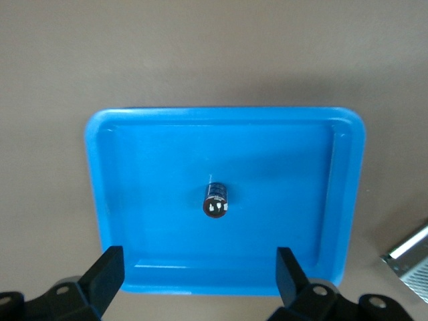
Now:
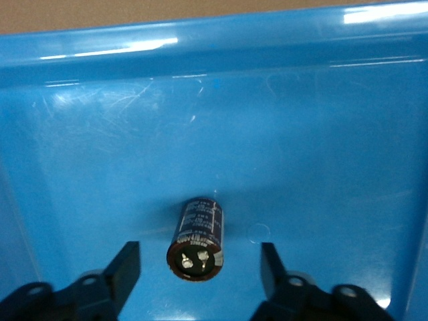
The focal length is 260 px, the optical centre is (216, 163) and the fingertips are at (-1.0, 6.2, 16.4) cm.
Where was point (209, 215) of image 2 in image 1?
[221, 189]
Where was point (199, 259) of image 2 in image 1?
[217, 206]
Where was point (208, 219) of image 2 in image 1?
[221, 190]
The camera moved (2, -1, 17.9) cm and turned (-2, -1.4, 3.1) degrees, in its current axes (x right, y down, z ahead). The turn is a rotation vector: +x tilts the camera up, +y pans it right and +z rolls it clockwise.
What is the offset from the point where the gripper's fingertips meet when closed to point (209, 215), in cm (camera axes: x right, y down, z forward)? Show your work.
Match in image 1: (221, 189)
Lens distortion: small
Without the rotation = (221, 189) rotated by (2, 1.4, -3.1) degrees = (228, 179)
Disparity in y = 179 − 215 = -36 px
Pixels from centre = 179 − 163 = 16 px
Depth = (focal length × move down − pixels from centre × move ahead) ÷ disparity = (260 × (-1) − 16 × 17.9) ÷ (-36) = (-260 − 286.4) ÷ (-36) = -546.4 ÷ (-36) = 15.2 cm
Right of the camera = (x − centre x) × depth ÷ focal length = (209 − 216) × 15.2 ÷ 260 = -0.4 cm
Down from the camera = (y − centre y) × depth ÷ focal length = (215 − 163) × 15.2 ÷ 260 = 3.0 cm
From the fingertips = (right, down, depth) − fingertips = (-0.4, 3.0, 15.2) − (-1.0, 6.2, 16.4) = (0.6, -3.2, -1.2) cm
Is that point where the fingertips would close? no
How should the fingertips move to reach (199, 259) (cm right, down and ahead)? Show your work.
Match in image 1: (217, 206)
Lens distortion: small
Without the rotation = (217, 206) rotated by (2, 1.4, -3.1) degrees = (225, 196)
Disparity in y = 196 − 259 = -63 px
Pixels from centre = 196 − 163 = 33 px
Depth = (focal length × move down − pixels from centre × move ahead) ÷ disparity = (260 × (-1) − 33 × 17.9) ÷ (-63) = (-260 − 590.7) ÷ (-63) = -850.7 ÷ (-63) = 13.5 cm
Right of the camera = (x − centre x) × depth ÷ focal length = (199 − 216) × 13.5 ÷ 260 = -0.9 cm
Down from the camera = (y − centre y) × depth ÷ focal length = (259 − 163) × 13.5 ÷ 260 = 5.0 cm
From the fingertips = (right, down, depth) − fingertips = (-0.9, 5.0, 13.5) − (-1.0, 6.2, 16.4) = (0.1, -1.2, -2.9) cm
Is that point where the fingertips would close? maybe
